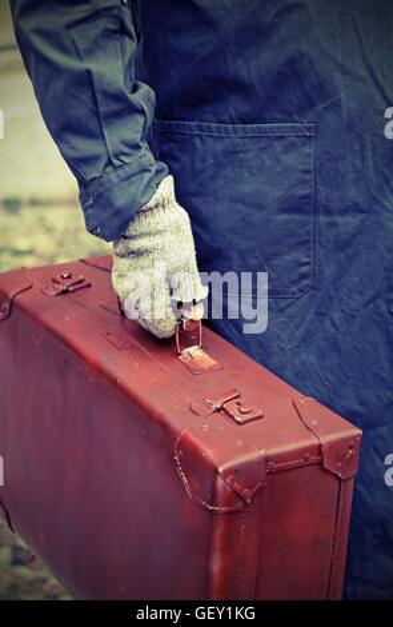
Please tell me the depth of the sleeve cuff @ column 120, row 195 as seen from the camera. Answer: Around 118.3 cm
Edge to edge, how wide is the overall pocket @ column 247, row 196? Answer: Around 14.4 cm
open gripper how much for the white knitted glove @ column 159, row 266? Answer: Around 7.8 cm
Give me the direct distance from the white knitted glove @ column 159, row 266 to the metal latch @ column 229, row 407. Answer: Around 14.9 cm
